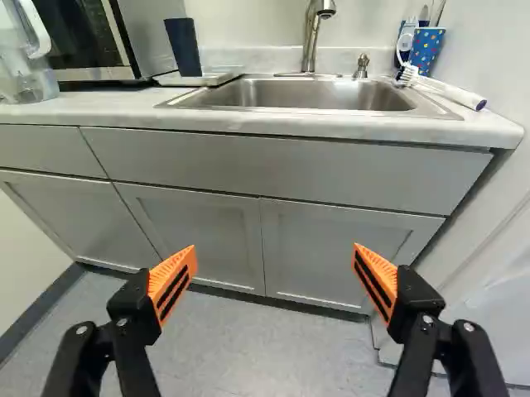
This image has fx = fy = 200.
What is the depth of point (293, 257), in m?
0.698
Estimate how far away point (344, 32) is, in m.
0.749
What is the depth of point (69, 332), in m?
0.099
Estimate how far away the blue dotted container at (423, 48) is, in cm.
60.7
